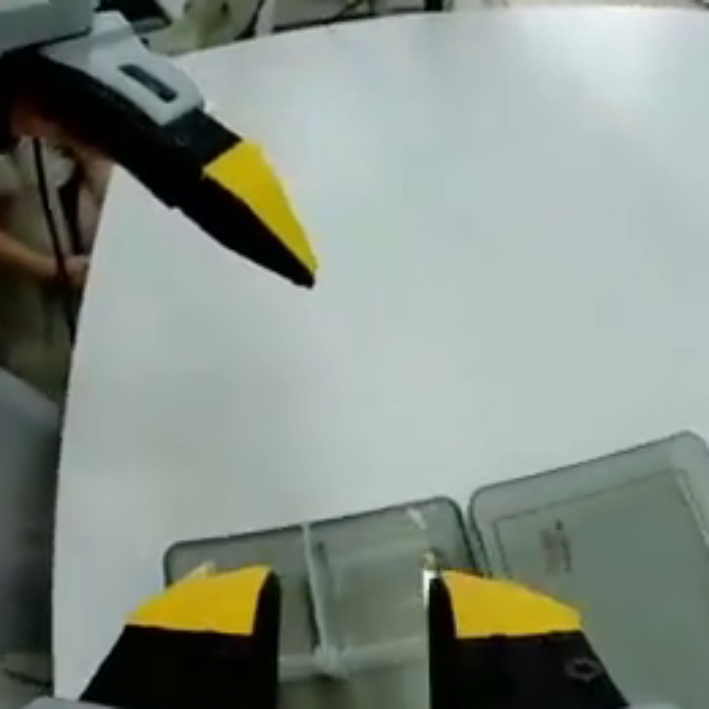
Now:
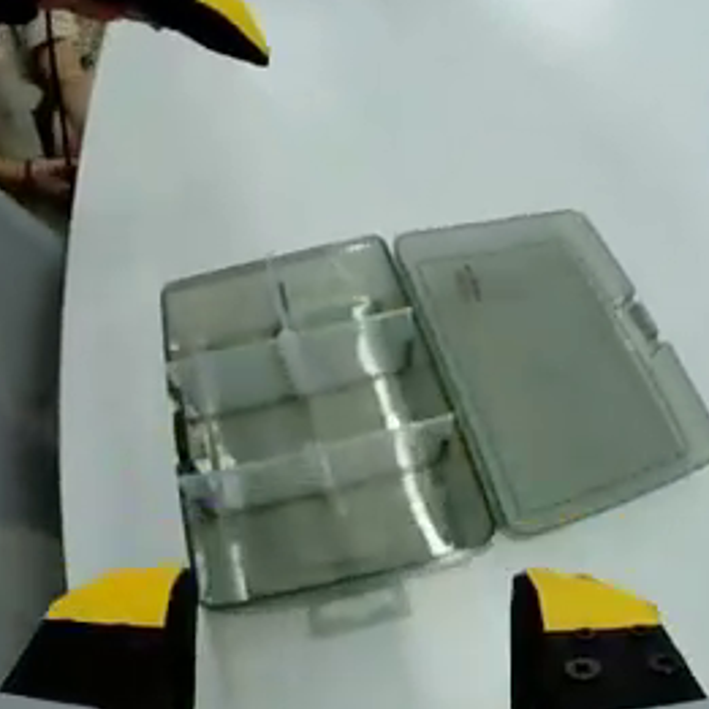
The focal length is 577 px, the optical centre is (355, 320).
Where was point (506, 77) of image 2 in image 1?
[595, 207]
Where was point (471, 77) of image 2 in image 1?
[554, 207]
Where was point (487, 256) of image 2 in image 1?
[581, 501]
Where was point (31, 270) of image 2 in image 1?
[19, 451]
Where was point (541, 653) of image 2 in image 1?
on the gripper
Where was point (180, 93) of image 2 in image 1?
hidden
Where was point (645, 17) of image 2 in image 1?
out of view
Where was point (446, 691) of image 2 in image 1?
out of view
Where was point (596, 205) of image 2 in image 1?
[705, 397]
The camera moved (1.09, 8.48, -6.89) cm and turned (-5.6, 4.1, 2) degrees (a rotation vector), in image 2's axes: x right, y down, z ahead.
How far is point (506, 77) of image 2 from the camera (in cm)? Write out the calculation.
Match in image 1: (595, 207)
Lens distortion: too large to triangulate
Estimated depth ~ 45.0 cm
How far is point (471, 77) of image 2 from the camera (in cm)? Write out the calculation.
Match in image 1: (554, 207)
Lens distortion: too large to triangulate
Estimated depth ~ 45.1 cm
